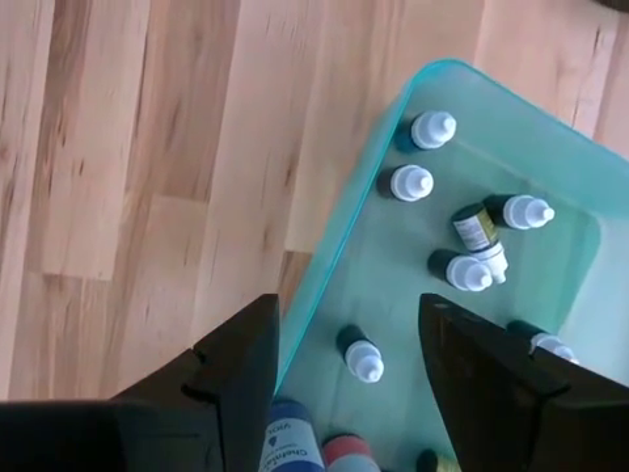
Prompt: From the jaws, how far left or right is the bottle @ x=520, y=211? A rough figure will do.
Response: Right: 99 mm.

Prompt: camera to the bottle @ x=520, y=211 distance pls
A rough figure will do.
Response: Approx. 226 mm.

